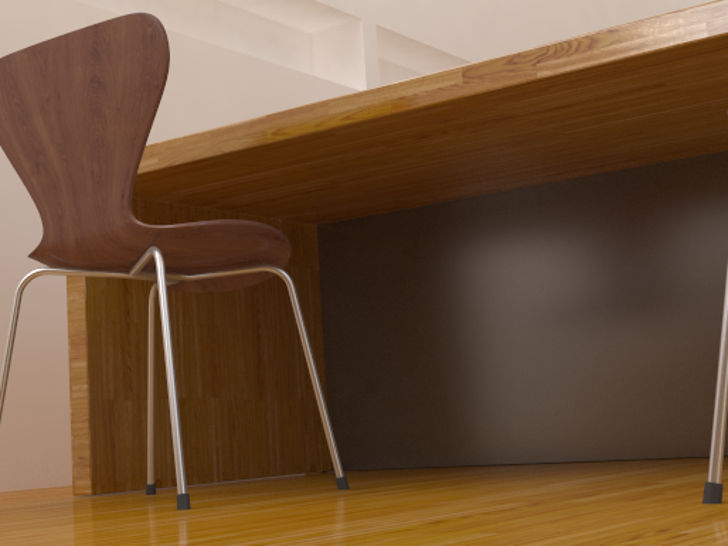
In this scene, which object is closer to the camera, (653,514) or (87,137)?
(653,514)

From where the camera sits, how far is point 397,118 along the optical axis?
1932 mm

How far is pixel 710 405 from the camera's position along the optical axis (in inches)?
92.3

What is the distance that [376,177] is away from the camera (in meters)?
2.38

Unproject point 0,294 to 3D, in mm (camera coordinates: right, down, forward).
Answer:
(-828, 50, 2830)

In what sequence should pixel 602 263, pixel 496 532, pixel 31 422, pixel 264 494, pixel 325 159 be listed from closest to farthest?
pixel 496 532
pixel 264 494
pixel 325 159
pixel 602 263
pixel 31 422

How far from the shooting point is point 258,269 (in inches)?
77.6

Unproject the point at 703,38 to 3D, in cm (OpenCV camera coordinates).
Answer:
(44, -30, 164)

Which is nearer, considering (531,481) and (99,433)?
(531,481)

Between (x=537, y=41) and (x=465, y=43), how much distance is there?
0.66 m

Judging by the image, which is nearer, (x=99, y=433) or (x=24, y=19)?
(x=99, y=433)

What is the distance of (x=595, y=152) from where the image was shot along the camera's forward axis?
229 cm

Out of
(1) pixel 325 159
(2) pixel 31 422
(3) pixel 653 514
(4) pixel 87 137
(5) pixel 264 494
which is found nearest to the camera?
(3) pixel 653 514

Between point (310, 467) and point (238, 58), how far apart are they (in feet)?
4.64

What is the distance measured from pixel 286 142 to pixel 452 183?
542mm

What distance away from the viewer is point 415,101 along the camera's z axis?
1.88 meters

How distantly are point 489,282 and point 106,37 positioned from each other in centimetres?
111

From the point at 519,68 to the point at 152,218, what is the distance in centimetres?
92

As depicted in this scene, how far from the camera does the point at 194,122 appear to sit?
3.46 meters

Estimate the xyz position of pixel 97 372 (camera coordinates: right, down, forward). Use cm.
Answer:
(-48, 18, 226)

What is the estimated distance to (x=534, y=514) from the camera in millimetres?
1200

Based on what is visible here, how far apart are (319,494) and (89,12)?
70.7 inches

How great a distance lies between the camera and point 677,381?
2382mm
